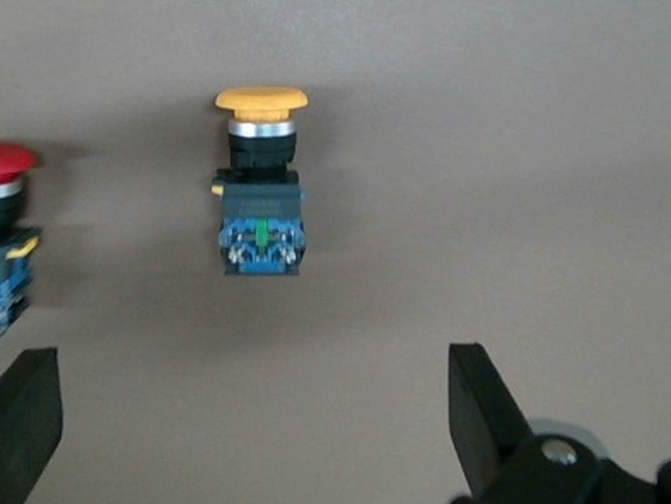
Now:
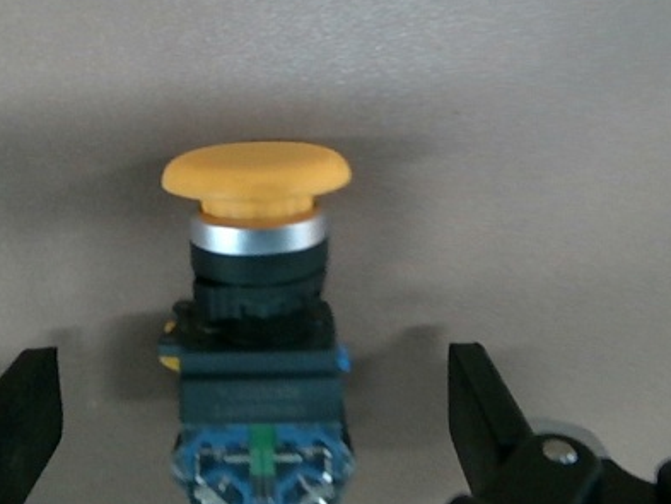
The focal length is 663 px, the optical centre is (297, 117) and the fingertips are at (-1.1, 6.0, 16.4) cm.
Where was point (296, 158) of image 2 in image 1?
[282, 90]
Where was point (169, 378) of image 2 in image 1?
[216, 202]
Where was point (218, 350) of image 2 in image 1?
[241, 183]
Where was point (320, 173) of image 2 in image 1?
[292, 98]
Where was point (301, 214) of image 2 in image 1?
[283, 118]
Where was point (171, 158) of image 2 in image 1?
[217, 91]
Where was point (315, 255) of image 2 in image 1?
[289, 139]
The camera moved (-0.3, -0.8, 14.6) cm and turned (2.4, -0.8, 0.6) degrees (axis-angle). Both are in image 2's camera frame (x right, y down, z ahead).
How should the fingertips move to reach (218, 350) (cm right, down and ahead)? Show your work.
Same point in image 1: (241, 183)
Lens distortion: small
With the camera's turn undone = (241, 183) rotated by (-2.4, 0.8, -0.6) degrees = (251, 212)
Parallax in y = 212 - 350 = -138 px
Pixels from centre = 212 - 117 = 95 px
Depth = (focal length × move down - pixels from centre × move ahead) / parallax = (663 × (-0.8) - 95 × 14.6) / (-138) = (-530.4 - 1387) / (-138) = -1917.4 / (-138) = 13.9 cm
Right of the camera = (x - centre x) × depth / focal length = (218 - 297) × 13.9 / 663 = -1.7 cm
Down from the camera = (y - centre y) × depth / focal length = (350 - 117) × 13.9 / 663 = 4.9 cm
Offset = (right, down, depth) - fingertips = (-1.7, 4.9, 13.9) - (-1.1, 6.0, 16.4) = (-0.6, -1.1, -2.5) cm
Between the fingers? maybe
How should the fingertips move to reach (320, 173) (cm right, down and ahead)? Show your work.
Same point in image 1: (292, 98)
Lens distortion: small
With the camera's turn undone = (292, 98) rotated by (-2.4, 0.8, -0.6) degrees = (301, 126)
Parallax in y = 126 - 173 = -47 px
Pixels from centre = 126 - 117 = 9 px
Depth = (focal length × move down - pixels from centre × move ahead) / parallax = (663 × (-0.8) - 9 × 14.6) / (-47) = (-530.4 - 131.4) / (-47) = -661.8 / (-47) = 14.1 cm
Right of the camera = (x - centre x) × depth / focal length = (320 - 297) × 14.1 / 663 = 0.5 cm
Down from the camera = (y - centre y) × depth / focal length = (173 - 117) × 14.1 / 663 = 1.2 cm
Offset = (right, down, depth) - fingertips = (0.5, 1.2, 14.1) - (-1.1, 6.0, 16.4) = (1.6, -4.8, -2.3) cm
Between the fingers? no
